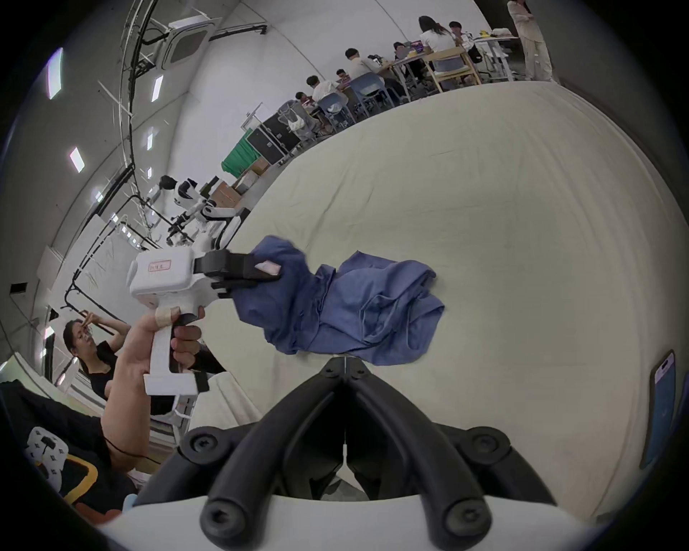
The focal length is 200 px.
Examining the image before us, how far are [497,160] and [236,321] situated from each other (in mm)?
825

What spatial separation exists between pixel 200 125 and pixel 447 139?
10.18 metres

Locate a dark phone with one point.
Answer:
[662,406]

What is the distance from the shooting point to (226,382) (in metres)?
0.41

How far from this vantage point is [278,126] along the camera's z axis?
14.020ft

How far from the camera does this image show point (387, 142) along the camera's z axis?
0.64 metres

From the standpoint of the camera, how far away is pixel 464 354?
206mm

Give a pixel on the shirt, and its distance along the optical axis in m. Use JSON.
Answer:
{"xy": [369, 309], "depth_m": 0.272}

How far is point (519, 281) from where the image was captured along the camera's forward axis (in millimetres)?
201

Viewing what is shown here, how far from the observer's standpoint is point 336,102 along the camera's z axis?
8.360 feet

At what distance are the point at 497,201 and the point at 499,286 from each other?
0.549 ft

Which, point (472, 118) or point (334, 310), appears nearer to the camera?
point (334, 310)

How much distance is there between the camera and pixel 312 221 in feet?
1.99

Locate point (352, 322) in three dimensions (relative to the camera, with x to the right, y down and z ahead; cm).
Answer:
(1.2, 6.7, 29.1)

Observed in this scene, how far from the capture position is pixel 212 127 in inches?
231.48

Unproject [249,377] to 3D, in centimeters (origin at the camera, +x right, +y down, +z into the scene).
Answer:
(-22.1, 23.7, 40.6)

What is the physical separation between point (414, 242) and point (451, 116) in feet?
1.96

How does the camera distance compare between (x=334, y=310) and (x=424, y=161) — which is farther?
(x=424, y=161)

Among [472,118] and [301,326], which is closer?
[301,326]
